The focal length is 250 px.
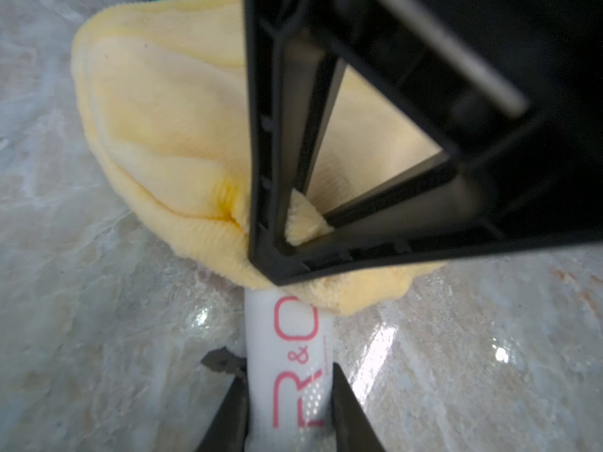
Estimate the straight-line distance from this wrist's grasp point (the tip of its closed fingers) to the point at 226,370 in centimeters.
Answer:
2.5

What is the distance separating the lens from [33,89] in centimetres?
12.0

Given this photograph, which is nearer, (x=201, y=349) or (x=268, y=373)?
(x=268, y=373)

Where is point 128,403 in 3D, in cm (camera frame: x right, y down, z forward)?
(-6.1, 5.9, 8.7)

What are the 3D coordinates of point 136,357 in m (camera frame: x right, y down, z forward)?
(-0.062, 0.046, 0.092)

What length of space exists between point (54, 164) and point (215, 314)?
0.10 metres

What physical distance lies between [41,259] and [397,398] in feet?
0.51

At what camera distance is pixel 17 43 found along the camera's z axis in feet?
0.42

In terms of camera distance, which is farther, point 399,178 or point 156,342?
point 156,342

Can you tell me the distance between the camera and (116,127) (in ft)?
0.29

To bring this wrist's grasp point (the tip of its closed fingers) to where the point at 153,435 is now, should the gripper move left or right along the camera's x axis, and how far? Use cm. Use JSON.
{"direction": "left", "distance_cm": 4.8}

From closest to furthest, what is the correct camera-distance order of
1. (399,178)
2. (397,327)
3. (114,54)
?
(399,178) < (114,54) < (397,327)

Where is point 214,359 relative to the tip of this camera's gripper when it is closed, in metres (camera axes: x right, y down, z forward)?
(-0.030, -0.002, 0.002)

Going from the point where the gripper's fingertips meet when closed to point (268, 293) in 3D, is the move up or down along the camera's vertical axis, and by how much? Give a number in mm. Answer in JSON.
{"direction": "up", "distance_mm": 29}

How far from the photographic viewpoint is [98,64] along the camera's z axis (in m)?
0.09

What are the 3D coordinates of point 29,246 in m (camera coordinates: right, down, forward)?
(-0.109, 0.008, 0.097)

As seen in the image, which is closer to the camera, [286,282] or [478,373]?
[286,282]

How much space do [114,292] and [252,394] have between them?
0.220ft

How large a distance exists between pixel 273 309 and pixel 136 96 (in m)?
0.09

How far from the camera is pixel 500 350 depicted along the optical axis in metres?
0.13

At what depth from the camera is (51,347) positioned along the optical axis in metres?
0.09

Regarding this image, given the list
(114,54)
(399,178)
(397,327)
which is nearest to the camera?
(399,178)

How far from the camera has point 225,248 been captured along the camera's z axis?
8.2 centimetres

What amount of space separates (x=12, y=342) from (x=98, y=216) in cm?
4.9

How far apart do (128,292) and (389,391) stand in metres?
0.11

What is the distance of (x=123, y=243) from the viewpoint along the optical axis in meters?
0.10

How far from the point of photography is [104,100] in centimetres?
9.0
